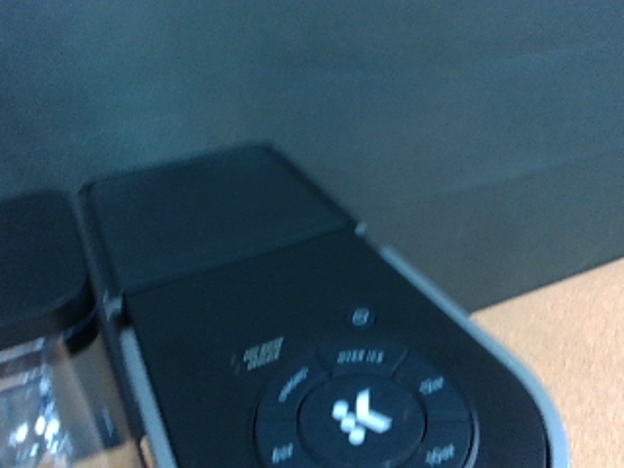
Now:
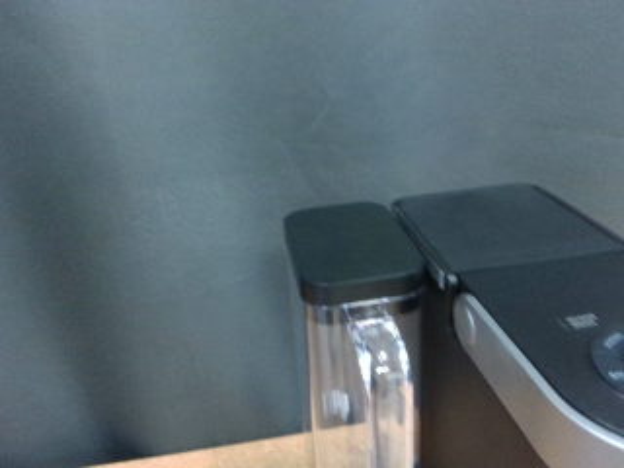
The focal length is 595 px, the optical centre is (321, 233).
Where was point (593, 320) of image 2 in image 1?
[278, 351]
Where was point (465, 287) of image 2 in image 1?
[130, 316]
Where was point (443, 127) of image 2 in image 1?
[168, 74]
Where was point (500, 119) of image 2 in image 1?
[238, 60]
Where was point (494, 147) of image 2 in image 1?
[238, 94]
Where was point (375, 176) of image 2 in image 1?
[90, 144]
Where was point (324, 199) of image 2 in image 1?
[26, 180]
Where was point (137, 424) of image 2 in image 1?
out of view
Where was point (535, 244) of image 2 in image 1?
[242, 232]
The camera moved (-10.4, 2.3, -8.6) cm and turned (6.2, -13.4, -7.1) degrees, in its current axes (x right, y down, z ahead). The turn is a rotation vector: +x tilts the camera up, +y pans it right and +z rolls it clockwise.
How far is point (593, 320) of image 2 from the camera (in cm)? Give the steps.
Match in image 1: (278, 351)
Lens distortion: small
Corrected for the turn = (278, 351) rotated by (-6.2, 13.4, 7.1) degrees = (400, 423)
Parallax in x = 400 - 593 = -193 px
Pixels from centre = 400 - 321 = 79 px
Depth = (focal length × move right - pixels from centre × move ahead) / parallax = (595 × (-10.4) - 79 × (-8.6)) / (-193) = (-6188 - (-679.4)) / (-193) = -5508.6 / (-193) = 28.5 cm
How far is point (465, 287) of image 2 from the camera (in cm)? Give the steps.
Match in image 1: (130, 316)
Lens distortion: small
Corrected for the turn = (130, 316) rotated by (-6.2, 13.4, 7.1) degrees = (261, 362)
Parallax in x = 261 - 465 = -204 px
Pixels from centre = 261 - 321 = -60 px
Depth = (focal length × move right - pixels from centre × move ahead) / parallax = (595 × (-10.4) - (-60) × (-8.6)) / (-204) = (-6188 - 516) / (-204) = -6704 / (-204) = 32.9 cm
